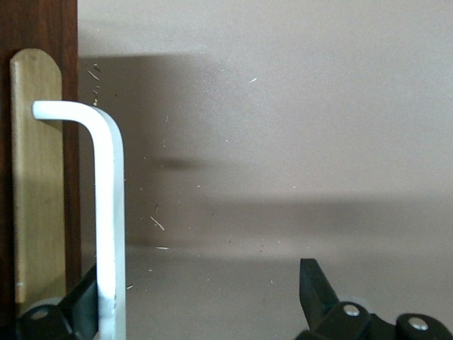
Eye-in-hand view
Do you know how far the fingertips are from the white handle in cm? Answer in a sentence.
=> It measures 8.8 centimetres.
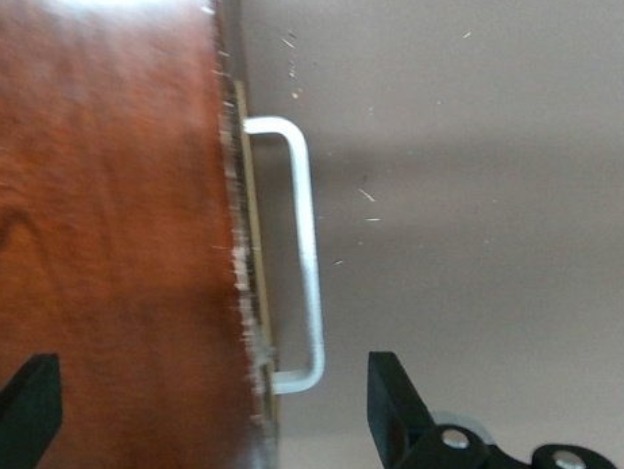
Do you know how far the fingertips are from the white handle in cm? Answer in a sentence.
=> It measures 16.3 centimetres.
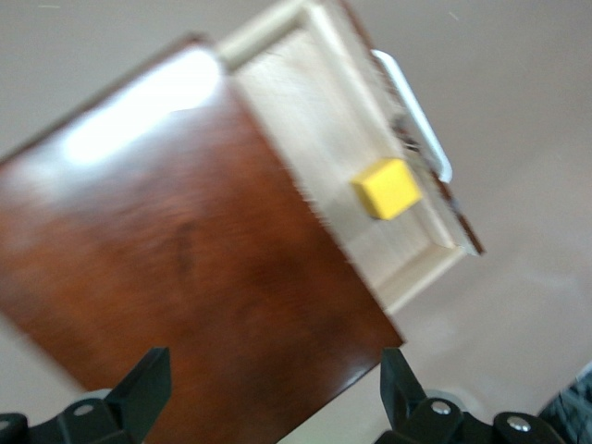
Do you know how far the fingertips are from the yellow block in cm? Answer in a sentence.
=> It measures 26.0 centimetres.
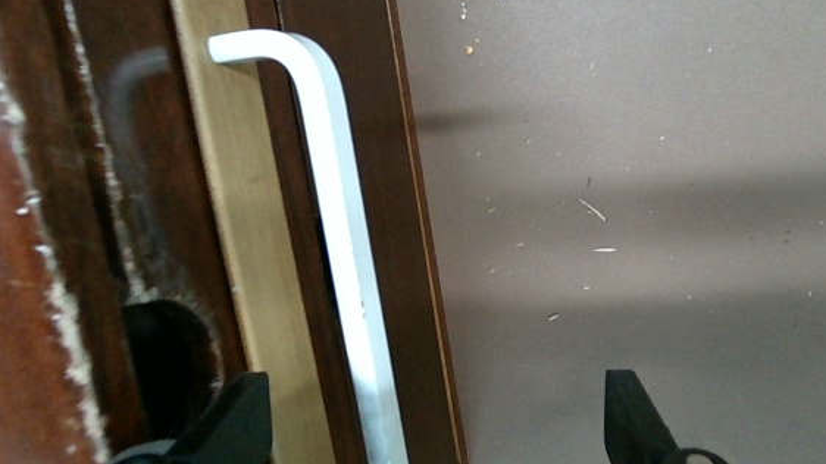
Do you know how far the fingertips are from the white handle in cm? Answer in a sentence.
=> It measures 10.1 centimetres.
